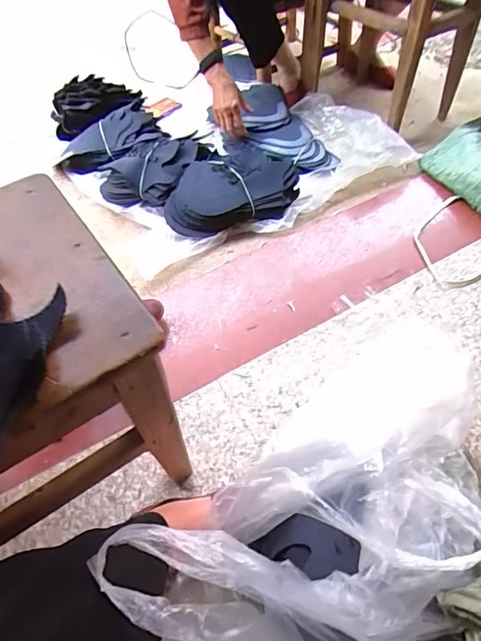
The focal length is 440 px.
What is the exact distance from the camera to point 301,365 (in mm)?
781

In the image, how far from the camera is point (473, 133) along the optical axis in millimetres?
1041

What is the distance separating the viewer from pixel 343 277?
34.60 inches

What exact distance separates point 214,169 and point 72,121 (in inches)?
21.83

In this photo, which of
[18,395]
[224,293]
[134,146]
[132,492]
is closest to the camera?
[18,395]

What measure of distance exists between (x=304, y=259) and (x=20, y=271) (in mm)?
625

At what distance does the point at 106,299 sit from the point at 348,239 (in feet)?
2.23

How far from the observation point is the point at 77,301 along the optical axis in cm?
35.5

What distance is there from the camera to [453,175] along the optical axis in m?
0.98

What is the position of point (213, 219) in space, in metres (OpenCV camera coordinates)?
(-0.056, -0.211, 0.929)

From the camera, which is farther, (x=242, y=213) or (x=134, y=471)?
(x=242, y=213)

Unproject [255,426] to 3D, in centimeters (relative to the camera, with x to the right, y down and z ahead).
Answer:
(2.5, 17.4, 72.3)

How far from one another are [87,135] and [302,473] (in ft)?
3.58

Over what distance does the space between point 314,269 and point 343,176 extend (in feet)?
0.93

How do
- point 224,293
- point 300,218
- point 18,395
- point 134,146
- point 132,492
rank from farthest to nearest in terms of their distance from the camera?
1. point 134,146
2. point 300,218
3. point 224,293
4. point 132,492
5. point 18,395

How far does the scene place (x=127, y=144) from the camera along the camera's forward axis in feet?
3.62

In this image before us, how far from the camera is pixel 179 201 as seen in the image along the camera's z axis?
3.214ft

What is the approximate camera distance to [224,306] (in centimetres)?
84.4

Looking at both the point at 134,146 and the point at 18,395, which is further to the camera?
the point at 134,146

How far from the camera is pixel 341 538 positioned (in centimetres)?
53.3

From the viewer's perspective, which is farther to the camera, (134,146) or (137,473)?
(134,146)

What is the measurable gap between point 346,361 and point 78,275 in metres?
0.54

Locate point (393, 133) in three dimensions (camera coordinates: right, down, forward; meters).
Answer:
(0.367, -0.449, 1.059)
